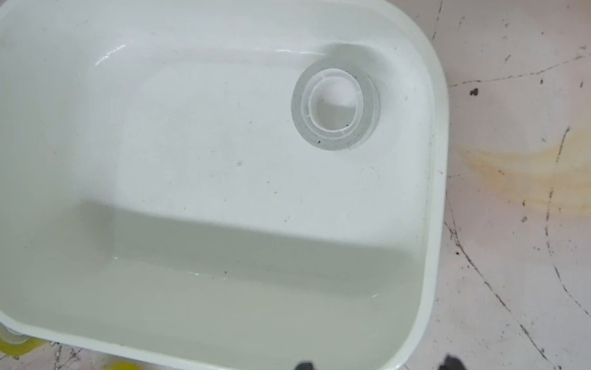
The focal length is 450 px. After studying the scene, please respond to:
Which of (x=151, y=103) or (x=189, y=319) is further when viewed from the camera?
(x=151, y=103)

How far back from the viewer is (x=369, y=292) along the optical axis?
0.259 metres

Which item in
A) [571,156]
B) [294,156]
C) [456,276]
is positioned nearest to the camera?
[571,156]

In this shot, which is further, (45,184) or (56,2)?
(45,184)

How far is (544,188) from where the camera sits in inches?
8.79

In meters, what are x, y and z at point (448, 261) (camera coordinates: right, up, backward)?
(0.086, -0.039, -0.245)

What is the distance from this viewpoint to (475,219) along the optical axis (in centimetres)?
23.7

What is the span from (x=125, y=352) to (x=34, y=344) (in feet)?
0.459

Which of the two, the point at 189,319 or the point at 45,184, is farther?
the point at 45,184

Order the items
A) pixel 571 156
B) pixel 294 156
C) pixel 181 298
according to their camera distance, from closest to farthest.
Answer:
pixel 571 156 < pixel 294 156 < pixel 181 298

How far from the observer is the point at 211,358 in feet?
0.747

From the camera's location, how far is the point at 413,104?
24.1cm

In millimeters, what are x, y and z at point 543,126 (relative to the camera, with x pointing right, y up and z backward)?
(133, 29, -220)

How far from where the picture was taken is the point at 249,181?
0.279m

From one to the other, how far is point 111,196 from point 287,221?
0.120 metres

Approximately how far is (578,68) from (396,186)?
0.113 m

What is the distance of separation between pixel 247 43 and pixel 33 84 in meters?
0.123

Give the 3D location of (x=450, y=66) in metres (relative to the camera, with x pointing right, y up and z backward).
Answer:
(0.086, 0.061, -0.234)

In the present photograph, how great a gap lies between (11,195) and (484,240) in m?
0.264

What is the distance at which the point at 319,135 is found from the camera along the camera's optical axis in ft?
0.795

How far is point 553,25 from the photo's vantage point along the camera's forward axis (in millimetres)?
213

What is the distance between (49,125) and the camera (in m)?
0.300

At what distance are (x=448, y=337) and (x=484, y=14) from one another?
0.167 m
